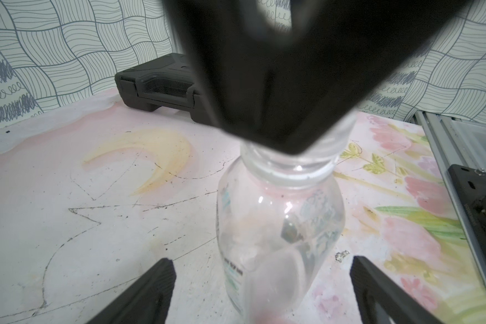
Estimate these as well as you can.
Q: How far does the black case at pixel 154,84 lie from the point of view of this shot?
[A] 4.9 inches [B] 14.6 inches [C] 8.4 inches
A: B
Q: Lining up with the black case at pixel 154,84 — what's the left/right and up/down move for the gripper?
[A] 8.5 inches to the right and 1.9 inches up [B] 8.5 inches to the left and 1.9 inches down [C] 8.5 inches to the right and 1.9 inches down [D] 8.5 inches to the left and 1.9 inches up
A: D
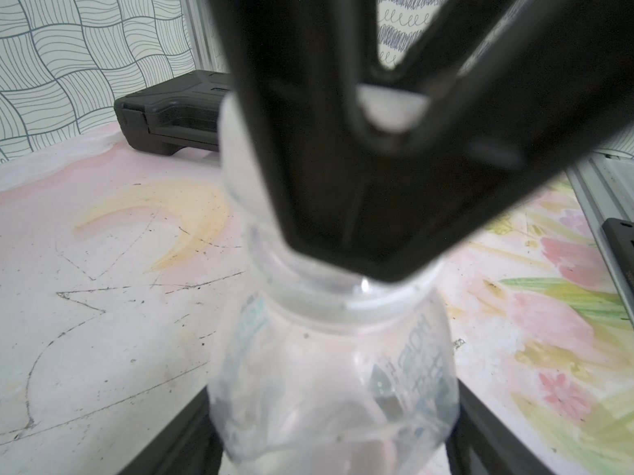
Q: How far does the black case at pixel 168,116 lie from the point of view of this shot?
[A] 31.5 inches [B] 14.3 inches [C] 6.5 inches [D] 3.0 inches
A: B
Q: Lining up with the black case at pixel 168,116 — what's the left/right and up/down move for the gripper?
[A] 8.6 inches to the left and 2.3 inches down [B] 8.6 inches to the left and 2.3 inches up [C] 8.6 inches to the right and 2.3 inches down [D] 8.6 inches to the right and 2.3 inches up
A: B
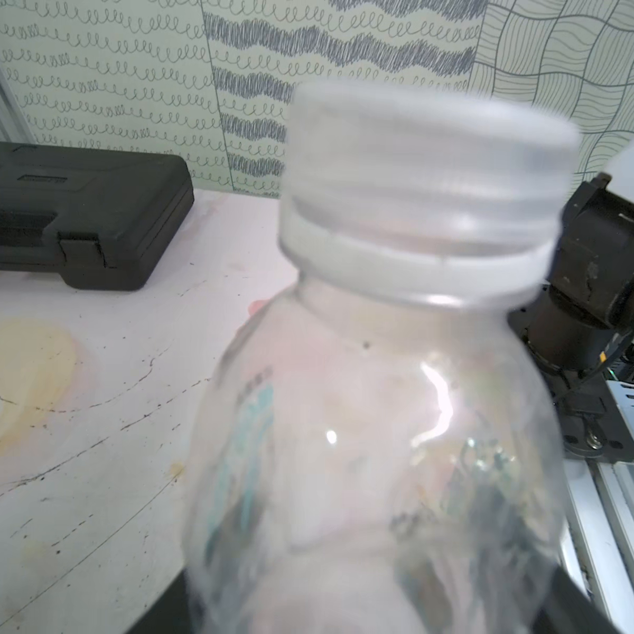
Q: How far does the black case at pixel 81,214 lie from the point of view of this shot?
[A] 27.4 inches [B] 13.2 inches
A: B
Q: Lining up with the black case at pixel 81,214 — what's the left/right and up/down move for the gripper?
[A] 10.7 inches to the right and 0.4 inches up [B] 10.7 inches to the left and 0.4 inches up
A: B
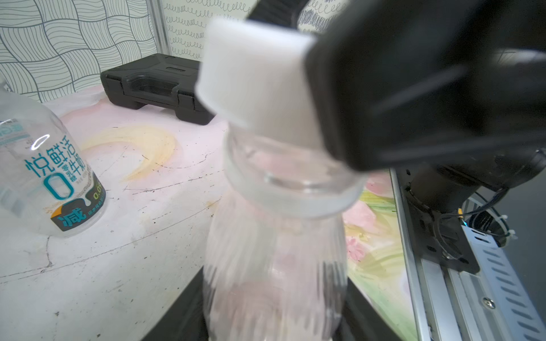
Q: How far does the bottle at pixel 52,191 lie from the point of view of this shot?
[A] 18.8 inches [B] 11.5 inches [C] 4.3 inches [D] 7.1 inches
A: D
